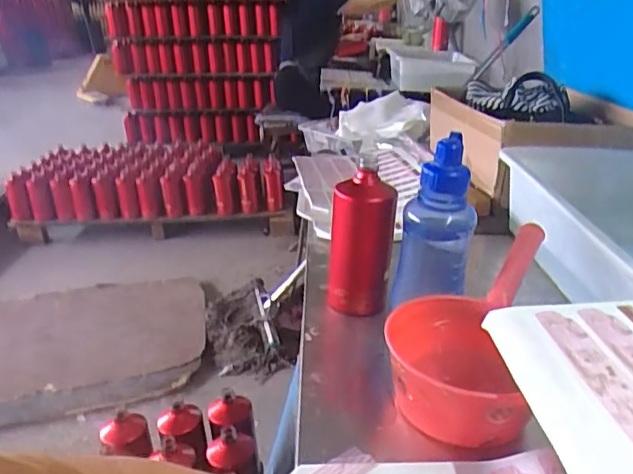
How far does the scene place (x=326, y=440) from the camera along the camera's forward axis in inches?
21.11

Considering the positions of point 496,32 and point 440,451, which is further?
point 496,32

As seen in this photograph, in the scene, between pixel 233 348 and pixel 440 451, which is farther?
pixel 233 348

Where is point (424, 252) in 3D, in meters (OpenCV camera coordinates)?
(0.133, 0.019, 0.684)

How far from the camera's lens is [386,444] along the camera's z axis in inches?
20.91

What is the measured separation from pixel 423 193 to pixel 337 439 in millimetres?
290

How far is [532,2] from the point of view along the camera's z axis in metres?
1.790

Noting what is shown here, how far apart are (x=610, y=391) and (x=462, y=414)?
128 mm

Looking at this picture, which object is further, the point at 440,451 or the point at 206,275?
the point at 206,275

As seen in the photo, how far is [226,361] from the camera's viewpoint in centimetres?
172.1

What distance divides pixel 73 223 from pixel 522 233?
229.3cm

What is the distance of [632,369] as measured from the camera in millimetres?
459

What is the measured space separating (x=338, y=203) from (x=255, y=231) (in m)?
1.908

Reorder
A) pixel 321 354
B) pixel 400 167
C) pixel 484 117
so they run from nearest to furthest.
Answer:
pixel 321 354 → pixel 400 167 → pixel 484 117

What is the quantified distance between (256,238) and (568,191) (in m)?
1.718

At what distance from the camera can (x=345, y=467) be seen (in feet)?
1.657

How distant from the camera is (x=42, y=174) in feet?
8.814

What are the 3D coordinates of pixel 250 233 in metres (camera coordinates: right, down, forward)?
(-0.300, -0.016, 2.617)

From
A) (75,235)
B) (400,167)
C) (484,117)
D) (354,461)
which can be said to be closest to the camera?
(354,461)

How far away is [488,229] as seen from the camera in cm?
107.9

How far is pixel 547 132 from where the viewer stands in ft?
3.774

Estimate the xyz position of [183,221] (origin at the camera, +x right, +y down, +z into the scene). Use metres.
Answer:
(-0.597, -0.071, 2.611)

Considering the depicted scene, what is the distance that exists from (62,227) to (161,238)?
0.418 m
